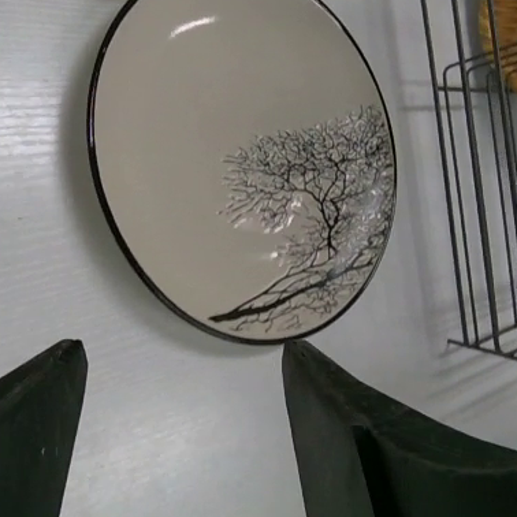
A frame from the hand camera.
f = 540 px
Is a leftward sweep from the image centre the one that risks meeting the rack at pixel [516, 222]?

No

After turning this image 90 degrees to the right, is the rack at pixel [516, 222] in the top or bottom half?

Bottom

